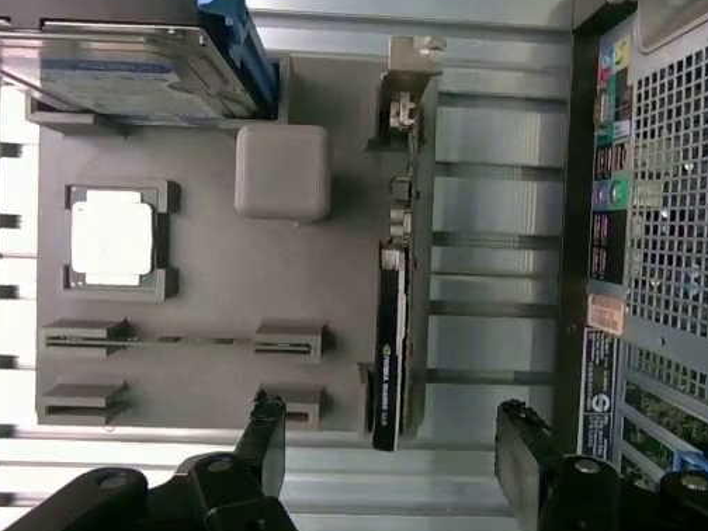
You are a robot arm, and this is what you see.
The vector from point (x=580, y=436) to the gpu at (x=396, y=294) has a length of 16 centimetres.
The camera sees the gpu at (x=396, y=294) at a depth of 24 centimetres.
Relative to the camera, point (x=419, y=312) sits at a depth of 31 centimetres.
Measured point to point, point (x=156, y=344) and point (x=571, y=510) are 24 centimetres apart.
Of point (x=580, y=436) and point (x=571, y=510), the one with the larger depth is point (x=580, y=436).
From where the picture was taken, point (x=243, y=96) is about 23 centimetres away.
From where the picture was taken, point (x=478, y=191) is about 32 centimetres away.
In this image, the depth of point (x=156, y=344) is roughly 29 centimetres.
